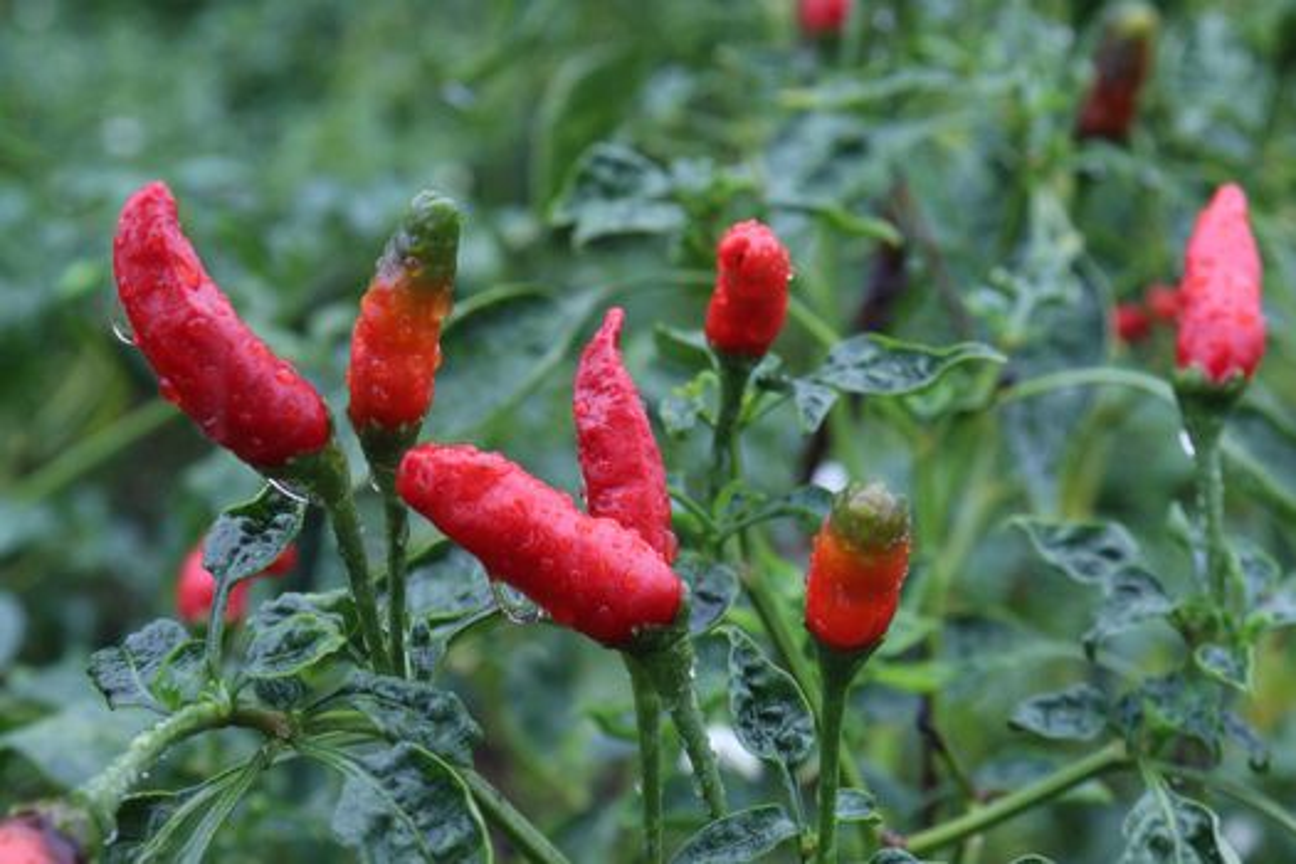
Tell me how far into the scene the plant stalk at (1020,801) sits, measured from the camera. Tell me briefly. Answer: I'd say 42.8 cm.
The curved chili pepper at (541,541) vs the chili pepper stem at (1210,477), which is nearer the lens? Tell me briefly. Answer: The curved chili pepper is nearer.
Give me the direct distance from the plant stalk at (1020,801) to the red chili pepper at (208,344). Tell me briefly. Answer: Roughly 14.0 cm in a straight line.
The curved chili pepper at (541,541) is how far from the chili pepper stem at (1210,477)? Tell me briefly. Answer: 12.1 cm
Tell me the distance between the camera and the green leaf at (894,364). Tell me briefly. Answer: I'd estimate 42.3 cm.
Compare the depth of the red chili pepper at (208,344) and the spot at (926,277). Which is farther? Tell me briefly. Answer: It's the spot at (926,277).
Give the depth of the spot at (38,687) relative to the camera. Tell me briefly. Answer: Roughly 58.0 cm.
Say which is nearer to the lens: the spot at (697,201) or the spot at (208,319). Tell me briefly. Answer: The closer one is the spot at (208,319).
